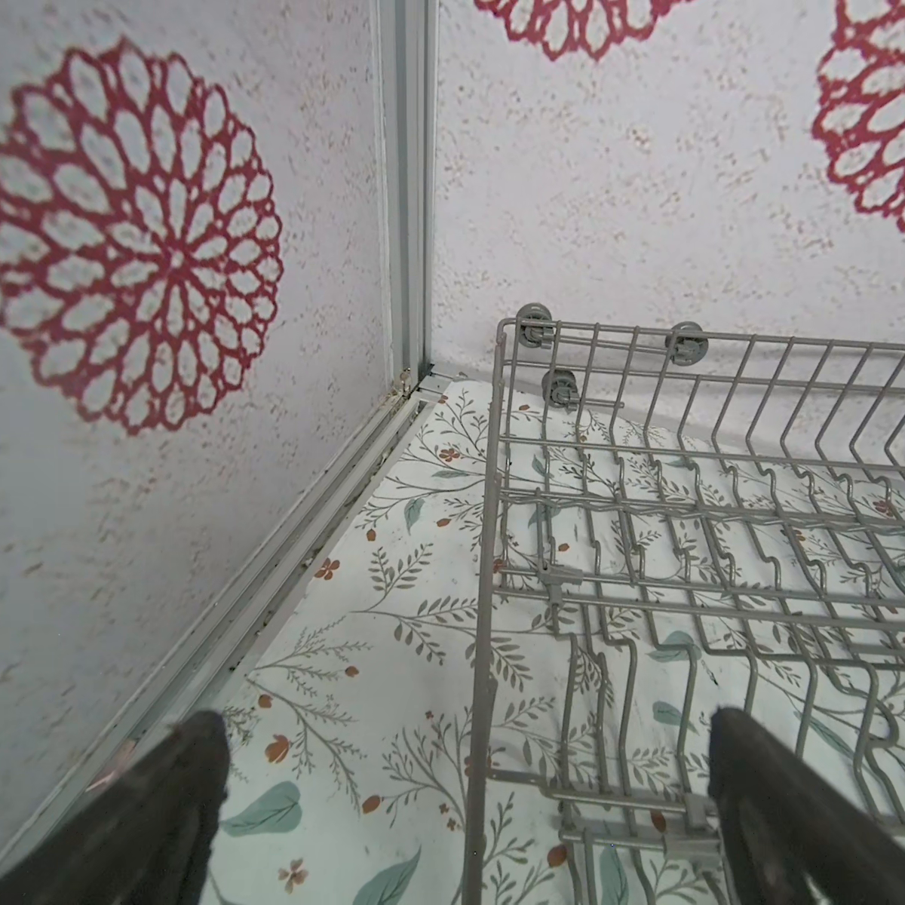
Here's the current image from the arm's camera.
How far does the arm still need to advance before the fingertips are even with the rack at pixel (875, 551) in inches? Leave out the unit.
8.7

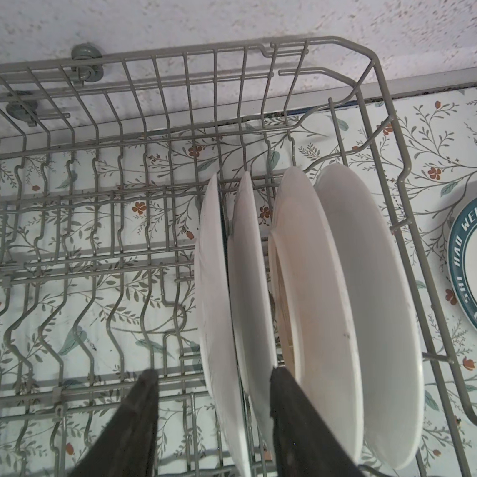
How far does the arm still need to advance before the fingertips are even with the round white plate at pixel (212, 302) in inches? Leave out the unit.
1.4

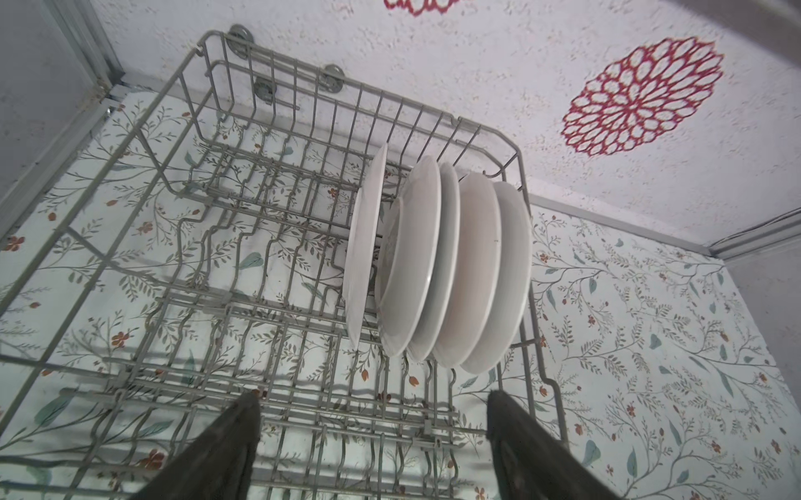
How far does the arm still need to advance before the fingertips are even with the plate at pixel (507, 311) in inches? Leave out the unit.
4.0

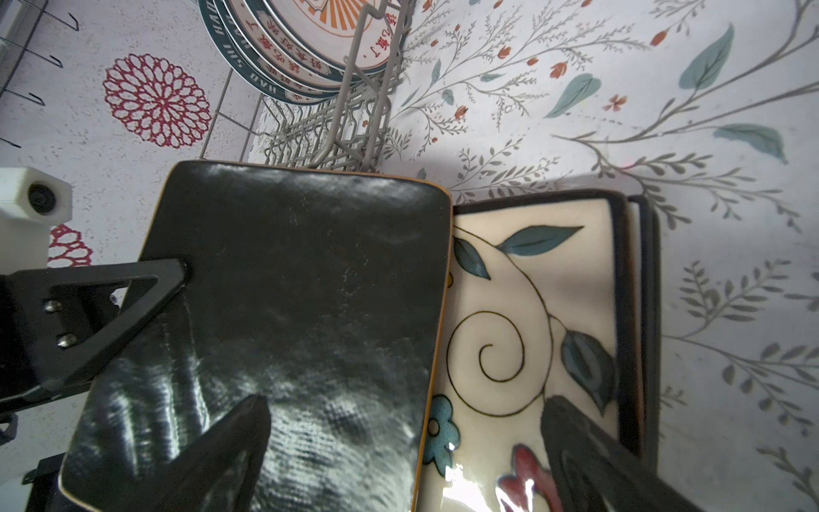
How far does the arm still need to advance before the fingertips are even with the cream floral plate at pixel (538, 336) in inches? Leave out the unit.
1.5

